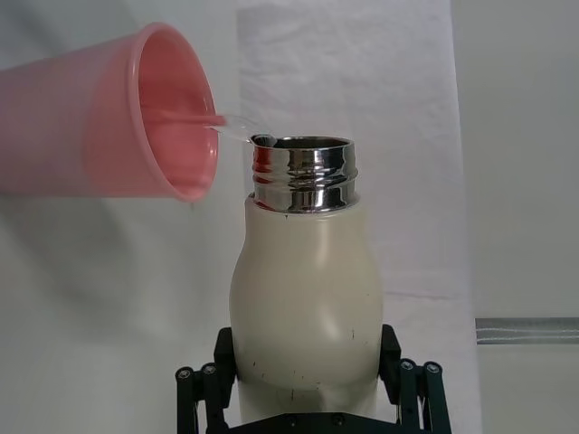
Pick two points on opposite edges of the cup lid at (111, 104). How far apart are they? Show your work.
True size ≈ 5.6 cm
Endpoints: (111, 41), (111, 196)
Size in pixels = 196 − 41 = 155 px
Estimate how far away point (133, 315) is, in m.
0.23
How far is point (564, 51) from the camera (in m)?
0.72
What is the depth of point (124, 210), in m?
0.23
